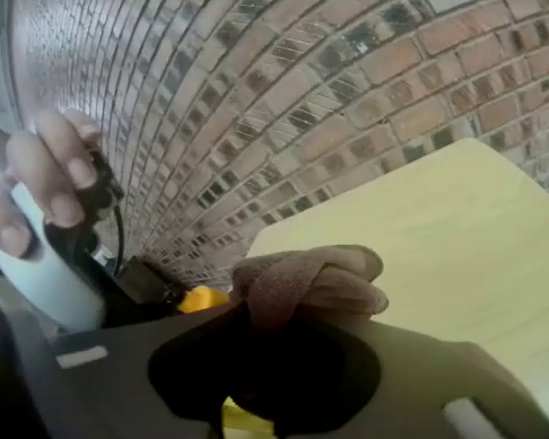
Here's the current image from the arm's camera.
Prompt: Which is farther from the spot the photo was taken from, point <247, 101> or the bunched cloth near <313, 280>?
Response: Point <247, 101>

Prompt: Is point <336, 202> in front of point <397, 244>, as seen from the camera? Yes or no?
Response: No

Prompt: Give me the range from the camera to point <287, 124>. Roughly is fine.
Response: 336 mm

